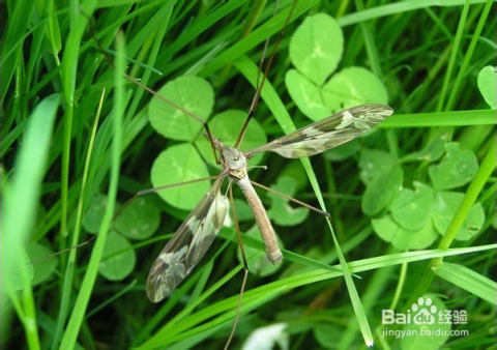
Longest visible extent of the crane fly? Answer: Approximately 5.1 cm.
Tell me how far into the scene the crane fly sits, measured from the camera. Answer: I'd say 16.6 cm.
